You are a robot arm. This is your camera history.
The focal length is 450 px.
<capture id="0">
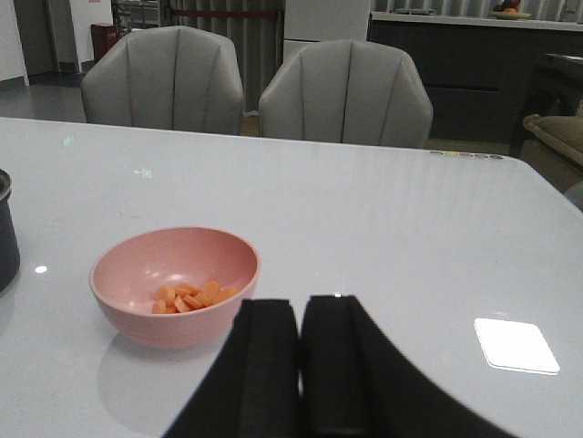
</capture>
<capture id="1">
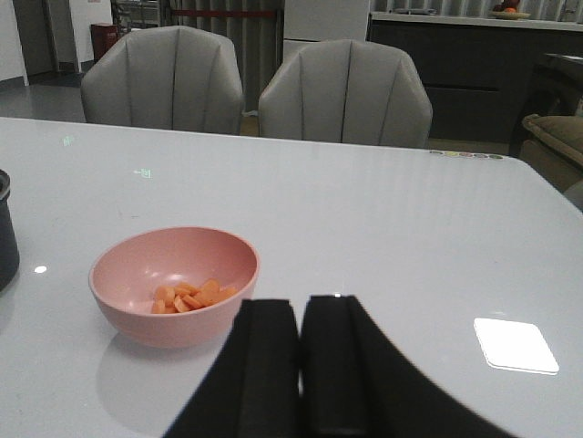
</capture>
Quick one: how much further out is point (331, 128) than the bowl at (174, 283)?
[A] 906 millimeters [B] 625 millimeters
A
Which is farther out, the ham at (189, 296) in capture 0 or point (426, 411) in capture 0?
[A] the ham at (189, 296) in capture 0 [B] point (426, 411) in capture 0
A
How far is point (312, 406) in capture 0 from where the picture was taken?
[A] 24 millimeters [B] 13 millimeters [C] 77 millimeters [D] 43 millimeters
C
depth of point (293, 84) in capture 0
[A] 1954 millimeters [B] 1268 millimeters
B
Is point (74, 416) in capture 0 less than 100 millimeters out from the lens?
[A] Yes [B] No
B
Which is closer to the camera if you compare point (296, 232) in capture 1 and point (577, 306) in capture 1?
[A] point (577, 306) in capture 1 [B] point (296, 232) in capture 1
A
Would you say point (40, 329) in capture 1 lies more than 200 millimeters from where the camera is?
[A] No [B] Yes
B
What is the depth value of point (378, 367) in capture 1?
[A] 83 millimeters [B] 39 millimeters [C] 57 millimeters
A
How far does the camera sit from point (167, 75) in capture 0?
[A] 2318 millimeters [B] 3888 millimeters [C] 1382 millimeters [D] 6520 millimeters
C
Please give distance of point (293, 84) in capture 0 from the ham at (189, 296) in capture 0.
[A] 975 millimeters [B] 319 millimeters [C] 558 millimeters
A
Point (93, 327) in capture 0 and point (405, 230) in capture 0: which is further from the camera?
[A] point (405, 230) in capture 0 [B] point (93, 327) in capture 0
A
